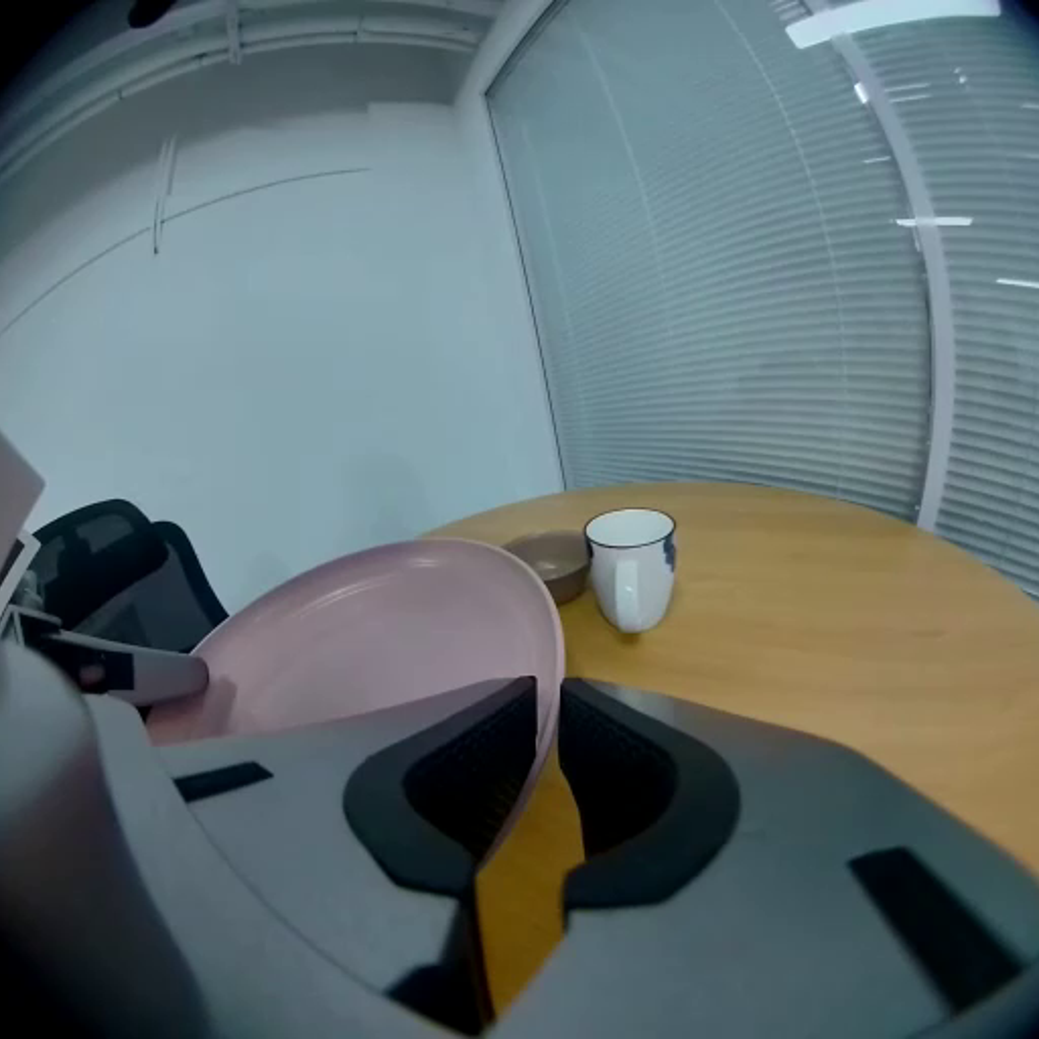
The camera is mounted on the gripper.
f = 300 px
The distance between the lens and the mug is 21.3 cm.
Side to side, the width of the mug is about 6.4 cm.
